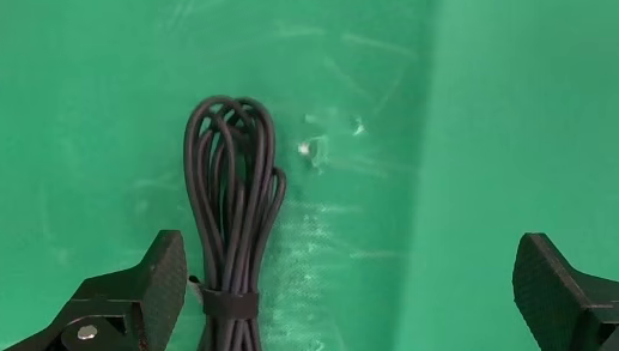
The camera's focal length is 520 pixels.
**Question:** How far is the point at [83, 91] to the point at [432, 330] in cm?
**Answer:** 20.4 cm

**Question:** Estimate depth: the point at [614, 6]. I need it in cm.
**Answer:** 23.5 cm

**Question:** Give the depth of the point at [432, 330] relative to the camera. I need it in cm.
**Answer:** 23.8 cm

